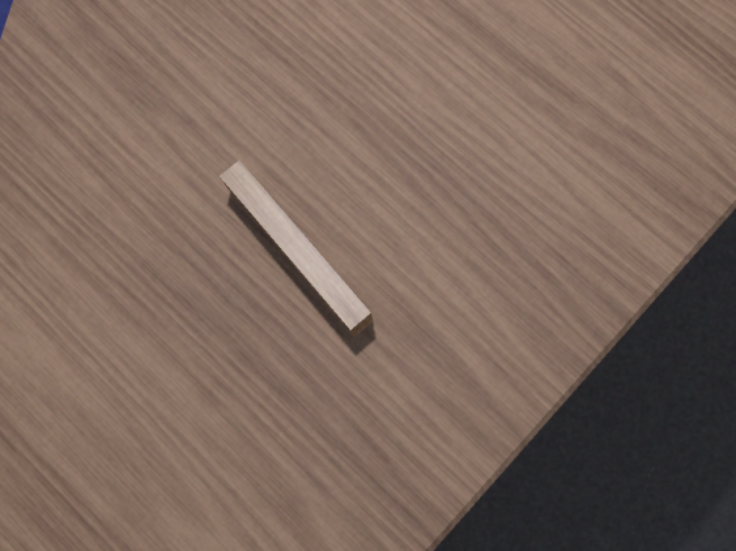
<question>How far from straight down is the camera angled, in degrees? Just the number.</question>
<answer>12</answer>
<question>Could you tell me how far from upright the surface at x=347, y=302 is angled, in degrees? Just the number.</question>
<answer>90</answer>
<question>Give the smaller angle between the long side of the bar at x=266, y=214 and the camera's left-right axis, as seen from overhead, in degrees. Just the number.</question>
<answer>50</answer>
